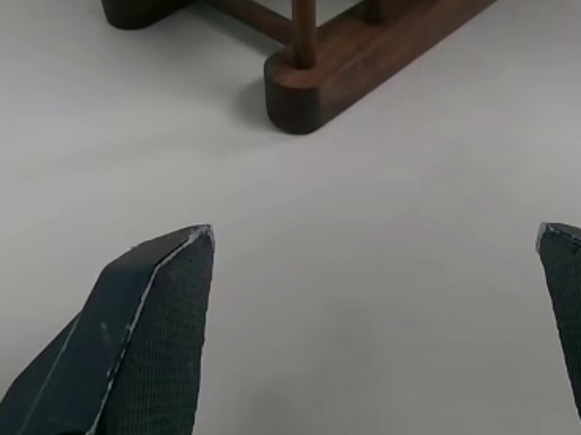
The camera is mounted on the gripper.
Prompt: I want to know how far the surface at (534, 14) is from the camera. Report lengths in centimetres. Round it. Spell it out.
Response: twenty-seven centimetres

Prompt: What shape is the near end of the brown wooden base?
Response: It is rounded.

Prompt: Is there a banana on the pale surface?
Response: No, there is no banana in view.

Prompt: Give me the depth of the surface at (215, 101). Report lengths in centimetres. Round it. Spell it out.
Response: twenty-three centimetres

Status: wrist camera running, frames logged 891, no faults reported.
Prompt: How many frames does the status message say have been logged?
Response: It says 891 frames have been logged.

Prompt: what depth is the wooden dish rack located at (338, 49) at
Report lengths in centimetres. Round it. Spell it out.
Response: twenty-two centimetres

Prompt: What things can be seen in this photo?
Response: Part of a brown wooden rack, a pale surface and two dark gripper fingers are in view.

